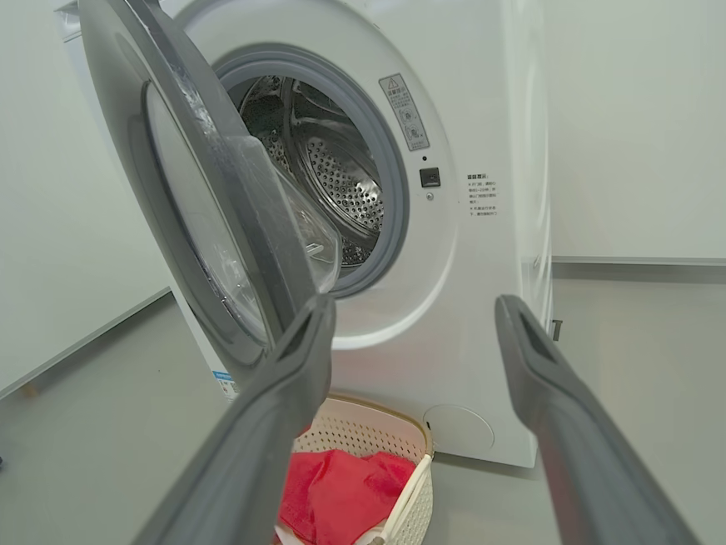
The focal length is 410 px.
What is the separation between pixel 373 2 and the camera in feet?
1.343

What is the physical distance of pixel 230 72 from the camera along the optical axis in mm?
535

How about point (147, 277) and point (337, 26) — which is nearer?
point (337, 26)

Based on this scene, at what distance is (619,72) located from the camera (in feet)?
2.796

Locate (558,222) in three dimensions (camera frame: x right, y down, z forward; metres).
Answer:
(0.517, -0.136, 1.045)

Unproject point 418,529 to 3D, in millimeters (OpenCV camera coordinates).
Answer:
(73, 345, 512)

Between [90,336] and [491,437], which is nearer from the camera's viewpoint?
[491,437]

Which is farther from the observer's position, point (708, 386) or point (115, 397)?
point (115, 397)

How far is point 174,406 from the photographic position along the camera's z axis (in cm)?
101.6

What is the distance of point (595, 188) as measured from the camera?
97.0 centimetres

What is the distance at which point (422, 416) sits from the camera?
0.623 meters

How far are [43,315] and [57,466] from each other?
386mm

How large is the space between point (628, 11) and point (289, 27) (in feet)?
2.484

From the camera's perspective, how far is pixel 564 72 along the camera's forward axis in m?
0.904

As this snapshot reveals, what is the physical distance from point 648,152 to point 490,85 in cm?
72.7

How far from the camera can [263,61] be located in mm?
510

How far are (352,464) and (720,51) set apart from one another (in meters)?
1.048

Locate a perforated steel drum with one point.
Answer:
(342, 179)
